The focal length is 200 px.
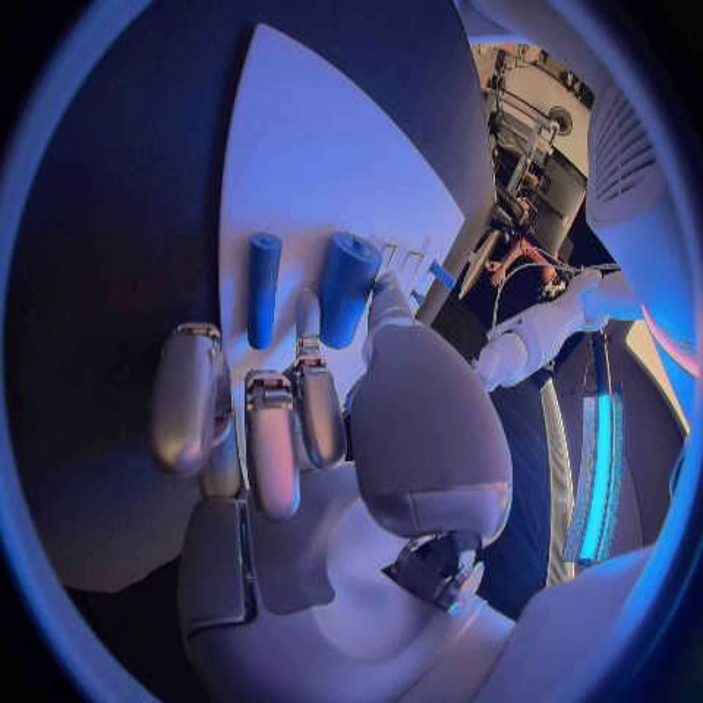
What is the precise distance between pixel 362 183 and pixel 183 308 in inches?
4.52

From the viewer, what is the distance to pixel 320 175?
85mm

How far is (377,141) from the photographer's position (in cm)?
9.2

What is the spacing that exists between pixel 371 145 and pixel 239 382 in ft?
0.49

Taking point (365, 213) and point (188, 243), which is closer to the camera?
point (188, 243)

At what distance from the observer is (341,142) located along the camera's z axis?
0.263 feet

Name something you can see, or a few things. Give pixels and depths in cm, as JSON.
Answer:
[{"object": "thicker cylinder", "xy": [346, 286], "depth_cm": 11.4}, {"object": "thin cylinder", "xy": [261, 286], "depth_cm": 8.3}]

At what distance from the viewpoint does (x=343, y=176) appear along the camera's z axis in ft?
0.31

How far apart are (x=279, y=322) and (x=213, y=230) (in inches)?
2.66

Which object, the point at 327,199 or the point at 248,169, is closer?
the point at 248,169

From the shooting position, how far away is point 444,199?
19.6 centimetres

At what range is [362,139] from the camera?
8.6 cm

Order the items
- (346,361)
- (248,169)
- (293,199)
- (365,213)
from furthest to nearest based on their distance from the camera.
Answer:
(346,361) → (365,213) → (293,199) → (248,169)

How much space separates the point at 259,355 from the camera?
130mm

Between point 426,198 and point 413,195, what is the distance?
3.0cm

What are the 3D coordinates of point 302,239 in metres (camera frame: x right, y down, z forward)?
(-0.025, -0.050, 0.103)

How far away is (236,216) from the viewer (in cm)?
6.9

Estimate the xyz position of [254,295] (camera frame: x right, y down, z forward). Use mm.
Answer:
(-43, -21, 85)
